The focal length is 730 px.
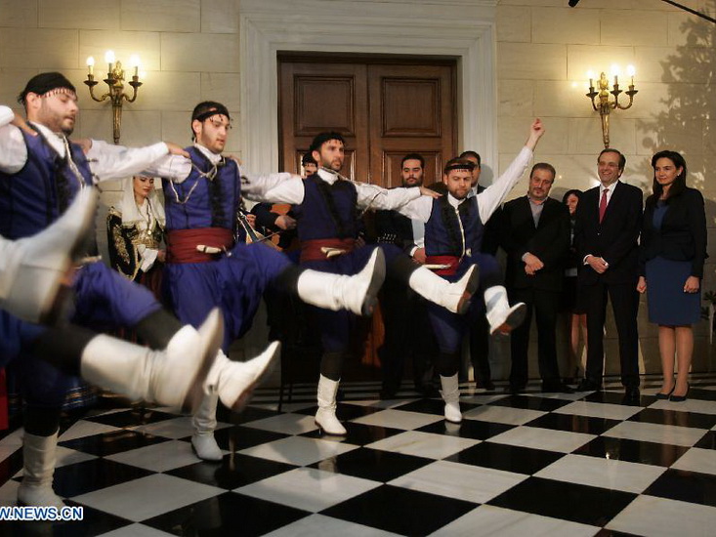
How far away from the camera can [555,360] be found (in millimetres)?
5014

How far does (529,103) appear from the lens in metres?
5.85

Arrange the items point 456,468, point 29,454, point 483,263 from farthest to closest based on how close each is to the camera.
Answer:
point 483,263, point 456,468, point 29,454

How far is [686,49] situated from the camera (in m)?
6.11

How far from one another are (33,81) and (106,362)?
4.51 ft

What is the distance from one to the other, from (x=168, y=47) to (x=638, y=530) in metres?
4.52

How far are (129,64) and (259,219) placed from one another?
1.68 metres

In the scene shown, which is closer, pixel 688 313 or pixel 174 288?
pixel 174 288

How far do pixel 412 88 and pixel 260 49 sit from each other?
1265mm

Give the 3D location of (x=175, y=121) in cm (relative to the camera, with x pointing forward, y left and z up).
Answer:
(537, 135, 108)

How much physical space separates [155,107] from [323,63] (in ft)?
4.41

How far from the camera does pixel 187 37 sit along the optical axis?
5.41 meters

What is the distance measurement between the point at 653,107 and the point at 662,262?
1.98 meters

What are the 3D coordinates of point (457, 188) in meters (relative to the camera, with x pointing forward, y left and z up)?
(4.13, -0.56, 0.45)

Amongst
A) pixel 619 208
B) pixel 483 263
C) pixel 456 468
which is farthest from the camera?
pixel 619 208

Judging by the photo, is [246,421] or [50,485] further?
[246,421]

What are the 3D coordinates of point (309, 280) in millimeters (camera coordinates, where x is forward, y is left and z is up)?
(2935, 196, -49)

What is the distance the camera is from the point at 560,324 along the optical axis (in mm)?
5757

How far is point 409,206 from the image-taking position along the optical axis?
418 centimetres

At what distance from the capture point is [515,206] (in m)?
5.14

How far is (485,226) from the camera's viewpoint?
5.16 metres

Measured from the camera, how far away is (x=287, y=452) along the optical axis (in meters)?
3.45

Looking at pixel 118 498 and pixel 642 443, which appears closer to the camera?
pixel 118 498
